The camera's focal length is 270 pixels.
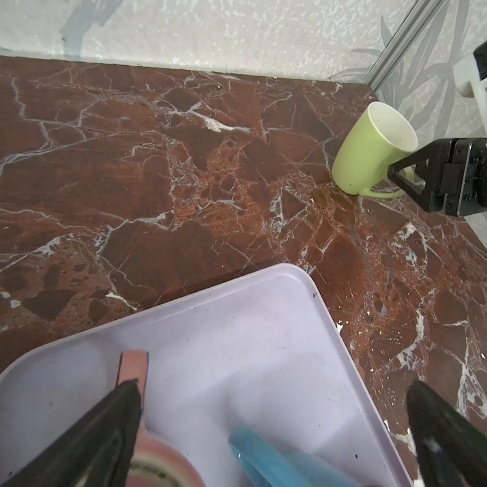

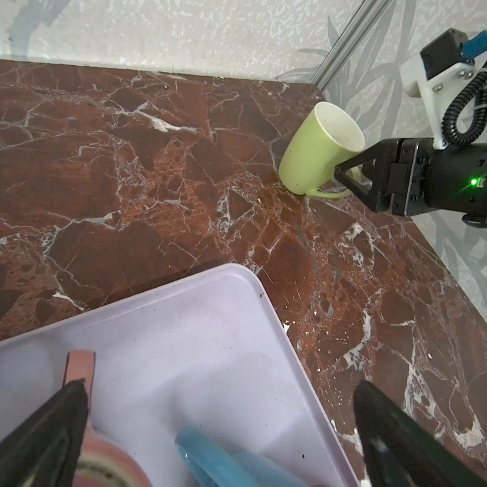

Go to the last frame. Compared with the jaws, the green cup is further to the right in the image.
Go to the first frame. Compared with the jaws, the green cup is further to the right in the image.
